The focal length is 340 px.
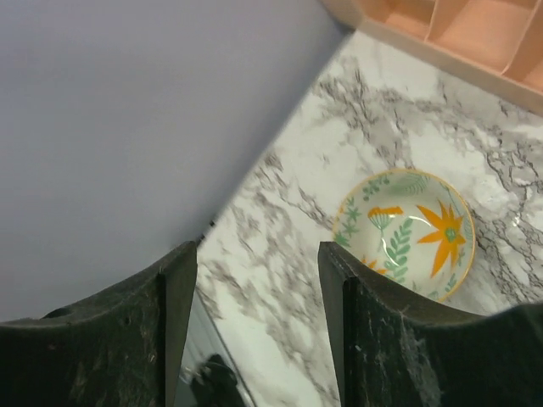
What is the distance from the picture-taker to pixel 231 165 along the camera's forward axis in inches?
20.06

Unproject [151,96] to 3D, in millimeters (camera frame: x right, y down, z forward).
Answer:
(-139, -124, 379)

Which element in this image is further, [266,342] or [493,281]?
[266,342]

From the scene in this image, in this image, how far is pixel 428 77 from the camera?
34.5cm

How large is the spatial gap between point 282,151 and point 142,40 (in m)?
0.21

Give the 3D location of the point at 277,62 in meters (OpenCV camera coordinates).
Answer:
(0.005, -0.187, 0.435)

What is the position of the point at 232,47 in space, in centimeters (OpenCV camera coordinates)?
(-4.8, -18.6, 39.2)

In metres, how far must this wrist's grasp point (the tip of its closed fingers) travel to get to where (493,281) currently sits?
0.24

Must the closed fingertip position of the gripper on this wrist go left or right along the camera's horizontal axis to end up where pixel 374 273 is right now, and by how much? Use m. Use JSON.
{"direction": "right", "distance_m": 0.038}

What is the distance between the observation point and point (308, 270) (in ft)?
1.29

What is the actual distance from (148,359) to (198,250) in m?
0.45

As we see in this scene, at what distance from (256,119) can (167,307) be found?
40.5 centimetres

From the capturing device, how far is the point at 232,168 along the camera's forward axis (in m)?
0.51

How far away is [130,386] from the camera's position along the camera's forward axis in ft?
0.25

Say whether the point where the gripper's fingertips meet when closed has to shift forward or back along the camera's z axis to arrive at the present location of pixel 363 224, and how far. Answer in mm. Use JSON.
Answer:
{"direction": "forward", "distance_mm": 183}

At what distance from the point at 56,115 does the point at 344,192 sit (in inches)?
12.50

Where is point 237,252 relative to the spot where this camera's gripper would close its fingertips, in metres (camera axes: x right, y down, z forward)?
(-0.043, 0.048, 0.322)

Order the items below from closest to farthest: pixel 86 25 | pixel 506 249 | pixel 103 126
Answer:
pixel 506 249 → pixel 86 25 → pixel 103 126

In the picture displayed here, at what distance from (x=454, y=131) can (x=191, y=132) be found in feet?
1.00

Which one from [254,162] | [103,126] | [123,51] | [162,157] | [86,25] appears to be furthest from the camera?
[254,162]

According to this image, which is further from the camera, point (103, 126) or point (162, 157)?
point (162, 157)

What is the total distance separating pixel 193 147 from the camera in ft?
1.49

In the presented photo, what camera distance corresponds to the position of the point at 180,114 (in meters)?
0.41

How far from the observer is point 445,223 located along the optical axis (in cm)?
29.5

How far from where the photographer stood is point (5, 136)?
0.33m

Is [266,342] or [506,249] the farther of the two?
[266,342]

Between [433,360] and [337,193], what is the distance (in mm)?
341
